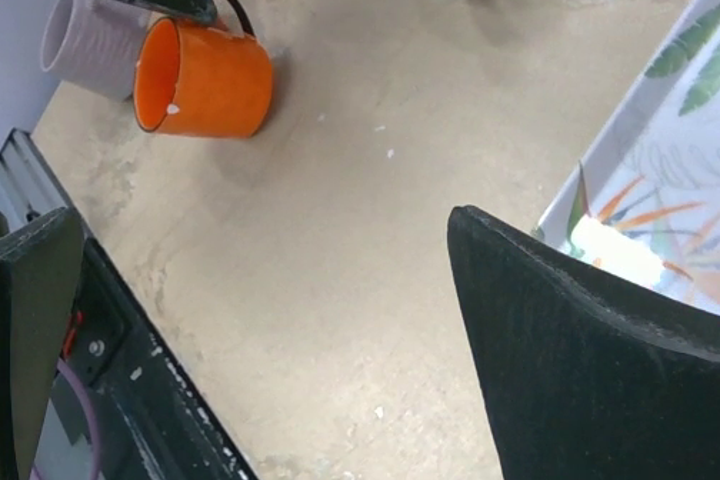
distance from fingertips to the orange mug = 316 mm
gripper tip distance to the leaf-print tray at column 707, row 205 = 253 mm
